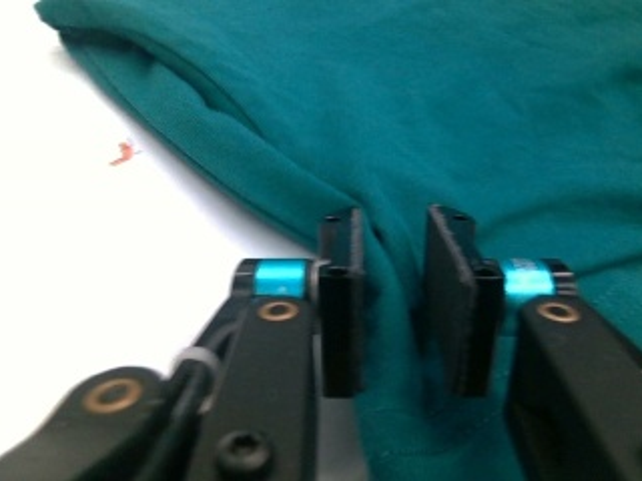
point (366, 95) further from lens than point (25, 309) yes
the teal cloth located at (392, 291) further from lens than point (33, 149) no
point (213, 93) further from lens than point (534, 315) yes
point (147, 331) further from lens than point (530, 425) yes
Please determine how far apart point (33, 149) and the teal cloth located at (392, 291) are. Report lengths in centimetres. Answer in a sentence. That's roughly 12.4 centimetres.
